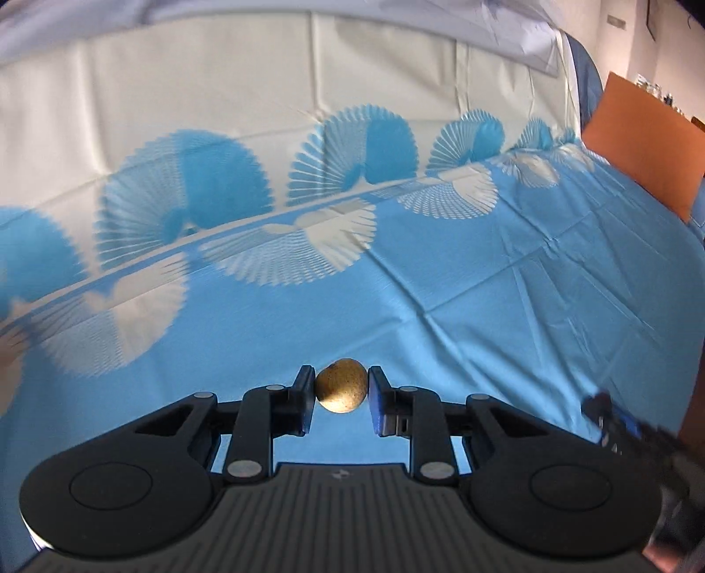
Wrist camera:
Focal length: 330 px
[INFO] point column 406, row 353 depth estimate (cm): 34.0
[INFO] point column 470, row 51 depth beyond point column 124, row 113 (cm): 20.6
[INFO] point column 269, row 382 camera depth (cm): 31.5
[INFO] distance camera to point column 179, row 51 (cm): 28.1
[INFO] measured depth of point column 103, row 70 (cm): 23.9
